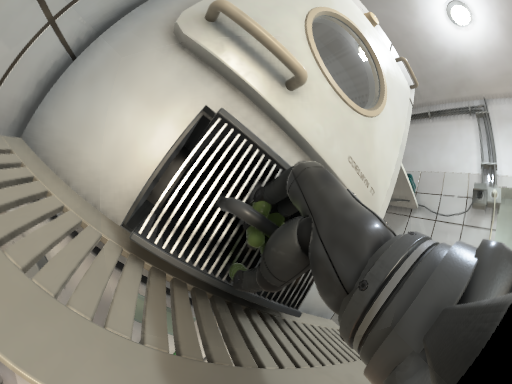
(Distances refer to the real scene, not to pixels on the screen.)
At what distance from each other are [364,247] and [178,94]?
0.223 m

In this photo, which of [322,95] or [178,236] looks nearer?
[178,236]

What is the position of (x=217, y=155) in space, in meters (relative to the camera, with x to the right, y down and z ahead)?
(-0.042, -0.039, 0.210)

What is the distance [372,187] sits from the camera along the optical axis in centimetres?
31.6

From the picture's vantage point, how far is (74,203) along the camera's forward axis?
12.8 centimetres

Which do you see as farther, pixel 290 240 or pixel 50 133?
pixel 50 133

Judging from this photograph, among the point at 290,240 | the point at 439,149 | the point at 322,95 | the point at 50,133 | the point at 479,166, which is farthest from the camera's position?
the point at 439,149

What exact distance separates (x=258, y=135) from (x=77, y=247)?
0.724 ft

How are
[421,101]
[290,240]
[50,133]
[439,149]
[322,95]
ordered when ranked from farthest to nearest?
[421,101], [439,149], [322,95], [50,133], [290,240]

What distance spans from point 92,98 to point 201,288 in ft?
0.775

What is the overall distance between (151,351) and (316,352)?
18.2 centimetres

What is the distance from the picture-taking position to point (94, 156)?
159 mm

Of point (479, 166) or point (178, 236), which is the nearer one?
point (178, 236)

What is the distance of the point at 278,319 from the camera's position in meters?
0.210

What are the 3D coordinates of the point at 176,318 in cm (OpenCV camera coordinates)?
(-5.5, 8.7, 11.0)

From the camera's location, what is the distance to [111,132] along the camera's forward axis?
0.165 meters

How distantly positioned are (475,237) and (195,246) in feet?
3.598

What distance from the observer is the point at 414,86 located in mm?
444

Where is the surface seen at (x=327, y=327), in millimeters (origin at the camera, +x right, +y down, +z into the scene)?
(123, 233, 271)

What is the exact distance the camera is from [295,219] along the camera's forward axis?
104 mm

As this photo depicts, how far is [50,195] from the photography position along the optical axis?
0.347ft

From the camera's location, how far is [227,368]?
0.288ft

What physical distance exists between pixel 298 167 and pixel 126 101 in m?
0.191
